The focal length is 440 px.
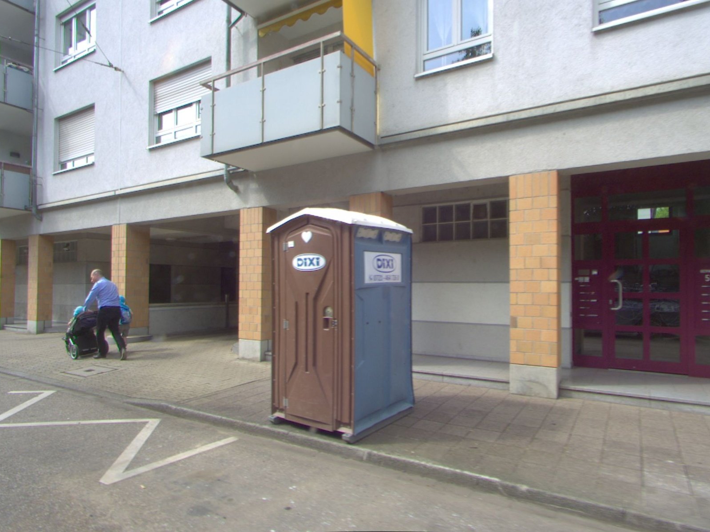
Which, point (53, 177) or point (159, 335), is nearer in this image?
point (159, 335)

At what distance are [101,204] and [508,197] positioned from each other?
32.8ft

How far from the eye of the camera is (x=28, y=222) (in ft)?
45.2

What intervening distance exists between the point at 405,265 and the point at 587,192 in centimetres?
367

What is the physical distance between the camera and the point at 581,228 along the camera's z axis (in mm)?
6631

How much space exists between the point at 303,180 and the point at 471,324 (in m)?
3.79

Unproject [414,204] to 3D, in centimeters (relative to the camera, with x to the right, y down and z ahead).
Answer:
(111, -108, 799)

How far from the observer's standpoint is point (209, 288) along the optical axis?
1821 centimetres

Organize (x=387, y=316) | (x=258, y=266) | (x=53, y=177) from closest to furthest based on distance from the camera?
(x=387, y=316)
(x=258, y=266)
(x=53, y=177)

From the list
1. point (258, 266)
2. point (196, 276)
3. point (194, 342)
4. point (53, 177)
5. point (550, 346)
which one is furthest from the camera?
point (196, 276)

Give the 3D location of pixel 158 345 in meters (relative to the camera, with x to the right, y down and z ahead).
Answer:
(-4.43, 1.73, 10.06)

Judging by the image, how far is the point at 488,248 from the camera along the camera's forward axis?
7177 mm

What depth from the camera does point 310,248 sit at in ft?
14.3

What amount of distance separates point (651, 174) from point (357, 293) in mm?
4952

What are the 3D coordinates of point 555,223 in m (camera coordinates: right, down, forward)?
(2.56, -0.52, 5.42)

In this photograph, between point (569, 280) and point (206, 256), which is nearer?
point (569, 280)

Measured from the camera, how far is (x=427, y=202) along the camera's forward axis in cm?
785

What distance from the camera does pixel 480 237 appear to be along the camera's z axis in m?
7.38

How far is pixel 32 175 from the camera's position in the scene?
43.8ft

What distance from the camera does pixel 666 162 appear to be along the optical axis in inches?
195

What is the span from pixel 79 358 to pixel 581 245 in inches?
395

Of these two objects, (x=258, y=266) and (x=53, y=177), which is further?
(x=53, y=177)

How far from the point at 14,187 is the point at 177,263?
536cm
